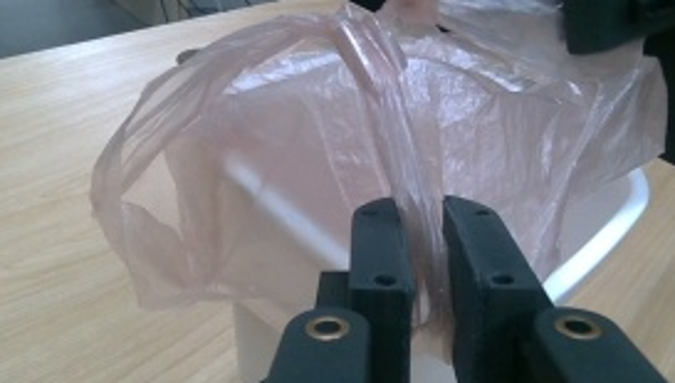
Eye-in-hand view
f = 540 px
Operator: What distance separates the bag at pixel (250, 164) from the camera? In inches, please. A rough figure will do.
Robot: Around 6 in.
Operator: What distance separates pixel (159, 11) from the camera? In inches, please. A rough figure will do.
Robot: Around 67 in.
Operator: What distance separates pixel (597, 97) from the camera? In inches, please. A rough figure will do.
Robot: Around 7 in.
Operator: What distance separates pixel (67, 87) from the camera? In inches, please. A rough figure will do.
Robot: Around 18 in.
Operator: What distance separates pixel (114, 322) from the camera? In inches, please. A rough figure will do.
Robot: Around 11 in.
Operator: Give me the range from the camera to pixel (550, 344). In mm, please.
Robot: Around 64 mm.
